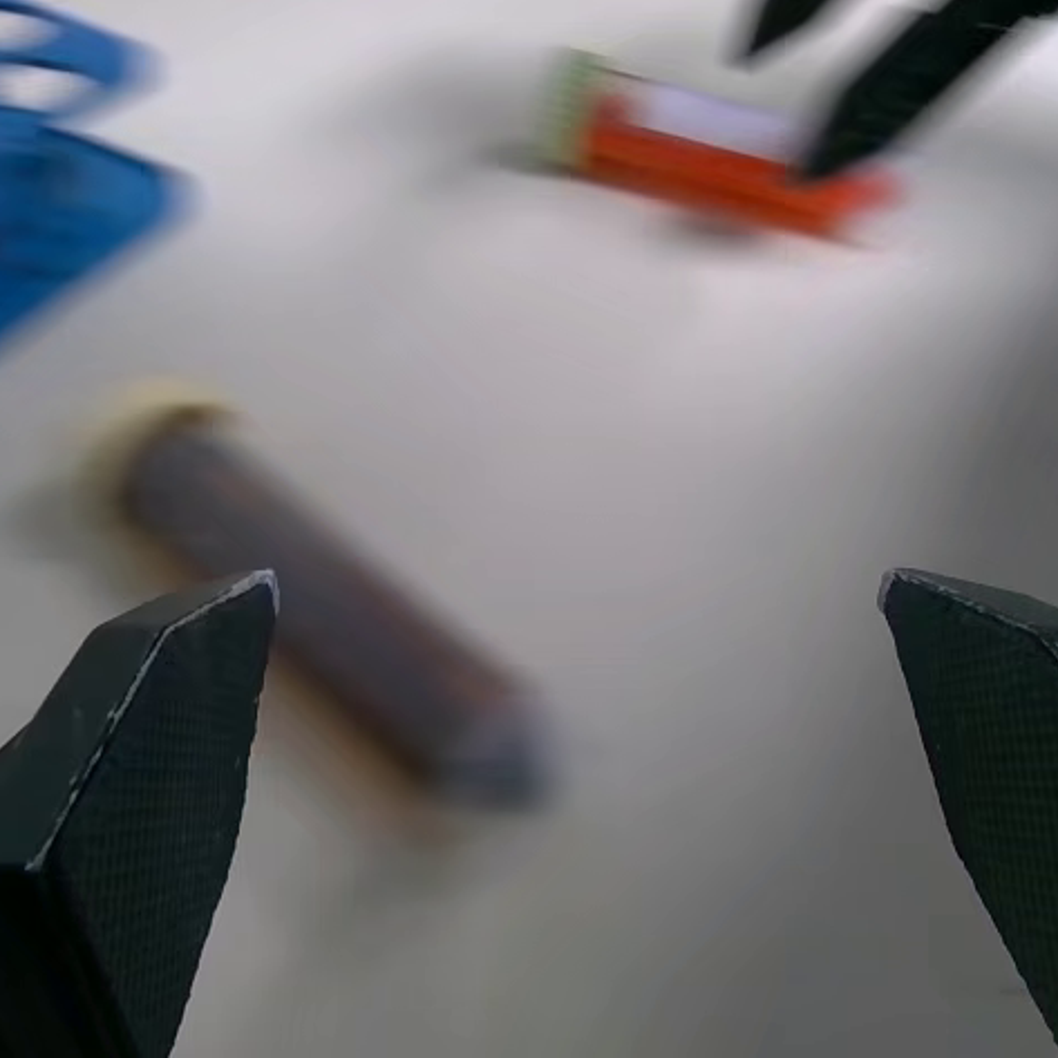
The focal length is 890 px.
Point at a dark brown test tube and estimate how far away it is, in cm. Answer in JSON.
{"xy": [446, 712], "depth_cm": 14.5}
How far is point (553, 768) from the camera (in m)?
0.159
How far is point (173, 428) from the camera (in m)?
0.179
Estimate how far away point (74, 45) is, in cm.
24.2
